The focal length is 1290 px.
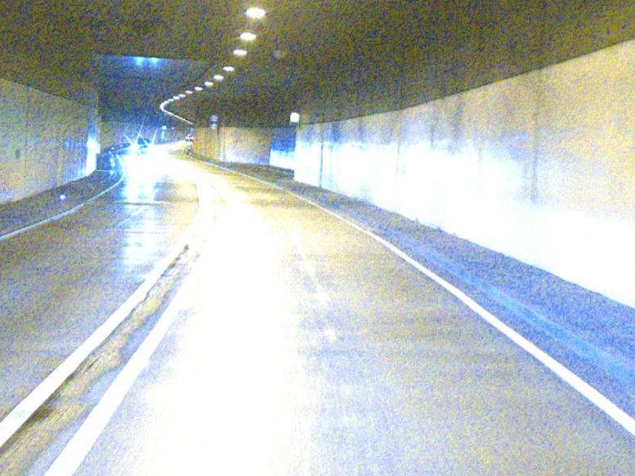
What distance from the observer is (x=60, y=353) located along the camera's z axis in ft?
33.7

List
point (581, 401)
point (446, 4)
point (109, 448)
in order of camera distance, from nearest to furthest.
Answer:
point (109, 448), point (581, 401), point (446, 4)

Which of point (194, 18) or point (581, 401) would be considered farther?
point (194, 18)

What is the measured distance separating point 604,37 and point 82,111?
36.0m

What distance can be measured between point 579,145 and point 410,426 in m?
8.91

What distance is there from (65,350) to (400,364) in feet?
9.11

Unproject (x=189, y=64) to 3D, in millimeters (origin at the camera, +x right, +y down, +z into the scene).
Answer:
(-5821, -7528, 58792)

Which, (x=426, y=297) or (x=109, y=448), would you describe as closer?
(x=109, y=448)

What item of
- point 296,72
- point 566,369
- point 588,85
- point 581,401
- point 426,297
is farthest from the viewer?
point 296,72

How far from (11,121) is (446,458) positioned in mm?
25245

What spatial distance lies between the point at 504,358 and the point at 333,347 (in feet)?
4.67

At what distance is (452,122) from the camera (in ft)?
84.6

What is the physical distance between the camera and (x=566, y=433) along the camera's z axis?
742 cm

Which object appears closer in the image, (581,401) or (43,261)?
(581,401)

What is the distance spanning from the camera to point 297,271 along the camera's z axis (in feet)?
55.7

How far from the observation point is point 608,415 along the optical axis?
783 centimetres

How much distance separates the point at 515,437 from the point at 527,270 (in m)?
8.98

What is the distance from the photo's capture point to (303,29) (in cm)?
3778

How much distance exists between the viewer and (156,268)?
1750 cm

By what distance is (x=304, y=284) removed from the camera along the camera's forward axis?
15467 millimetres

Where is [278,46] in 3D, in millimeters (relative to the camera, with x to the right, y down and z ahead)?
(-1329, -6297, 44471)

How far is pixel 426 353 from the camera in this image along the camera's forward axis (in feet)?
33.7

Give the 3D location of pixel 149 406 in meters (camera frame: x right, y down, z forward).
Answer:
(-1.04, 1.00, 8.13)
